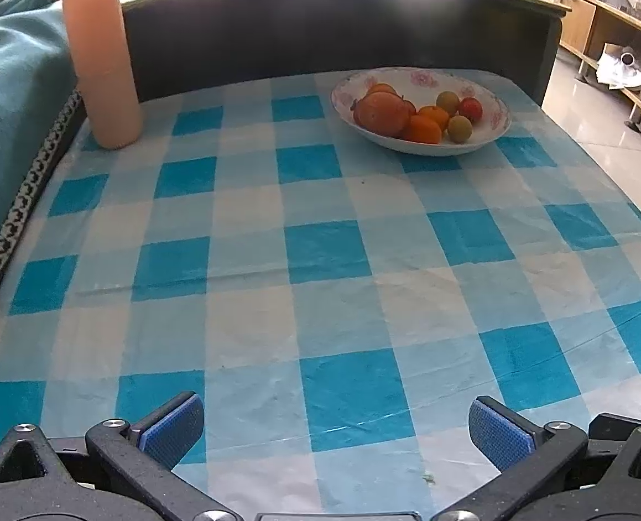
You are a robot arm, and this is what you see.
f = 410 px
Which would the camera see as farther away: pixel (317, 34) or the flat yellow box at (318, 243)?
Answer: no flat yellow box in this image
At which pixel can you see any oranges, and how far away, in inches?
Answer: (423, 130), 14 inches
Give a pixel on a tall peach cylinder, and its distance along the optical axis in inches.
Answer: (102, 62), 13 inches
